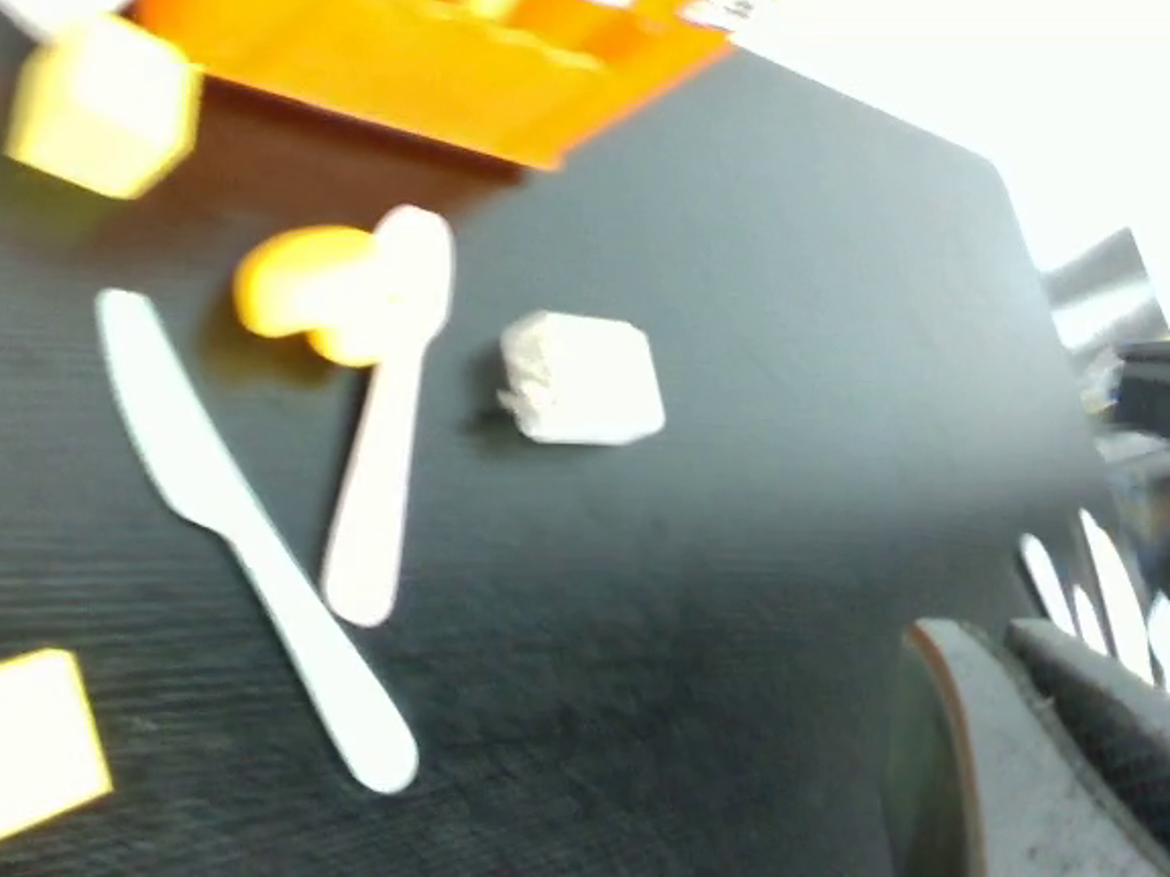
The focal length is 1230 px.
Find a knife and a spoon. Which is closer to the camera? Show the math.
Knife: pixel (196, 475), depth ≈ 39.1 cm
Spoon: pixel (418, 247), depth ≈ 50.9 cm
Depths: 39.1 < 50.9
Closer: knife
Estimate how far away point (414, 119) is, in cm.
50.2
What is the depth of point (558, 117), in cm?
52.1
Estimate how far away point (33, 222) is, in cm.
39.0
